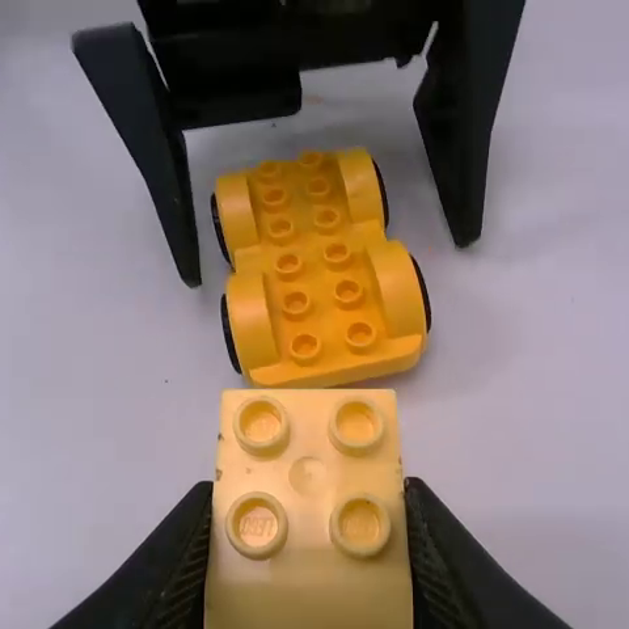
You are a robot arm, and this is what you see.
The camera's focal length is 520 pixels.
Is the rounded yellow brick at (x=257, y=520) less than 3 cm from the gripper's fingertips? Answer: yes
